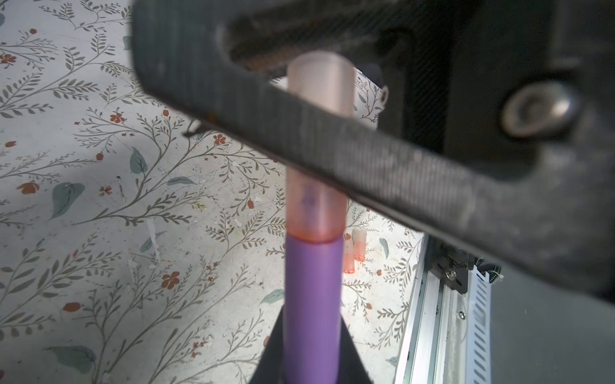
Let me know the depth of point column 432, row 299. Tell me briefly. Around 29.4 cm.
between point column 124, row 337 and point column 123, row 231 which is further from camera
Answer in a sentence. Point column 123, row 231 is the farther one.
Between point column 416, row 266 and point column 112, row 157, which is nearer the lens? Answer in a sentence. The closer one is point column 112, row 157.
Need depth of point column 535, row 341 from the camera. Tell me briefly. Around 33.1 cm.
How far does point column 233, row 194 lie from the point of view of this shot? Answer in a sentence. I'd say 25.2 cm.
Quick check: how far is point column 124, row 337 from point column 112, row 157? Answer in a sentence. I'd say 15.7 cm.
